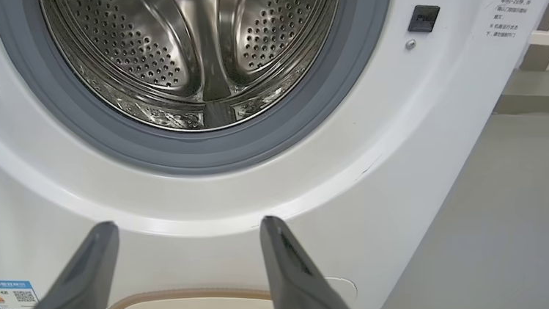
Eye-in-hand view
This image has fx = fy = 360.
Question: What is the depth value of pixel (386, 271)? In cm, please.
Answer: 51.2

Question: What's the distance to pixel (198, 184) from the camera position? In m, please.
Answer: 0.388

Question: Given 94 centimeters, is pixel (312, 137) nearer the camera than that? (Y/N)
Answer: Y

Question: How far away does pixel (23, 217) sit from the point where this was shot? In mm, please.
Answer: 342

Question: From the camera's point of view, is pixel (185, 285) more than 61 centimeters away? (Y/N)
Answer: N

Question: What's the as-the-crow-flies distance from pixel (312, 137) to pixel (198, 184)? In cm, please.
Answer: 13.0

